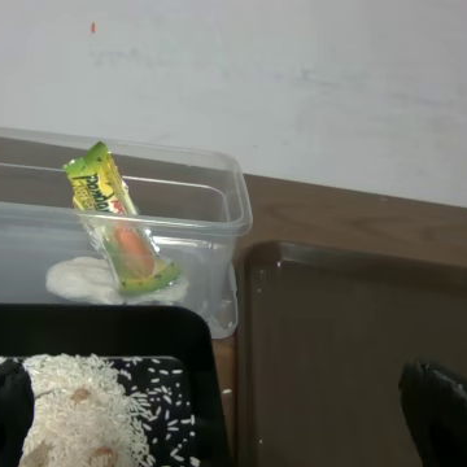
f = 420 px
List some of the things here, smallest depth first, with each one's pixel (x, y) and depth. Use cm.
- white rice pile: [84, 417], 25.2 cm
- white cloth: [79, 279], 31.8 cm
- green snack packet: [138, 267], 32.2 cm

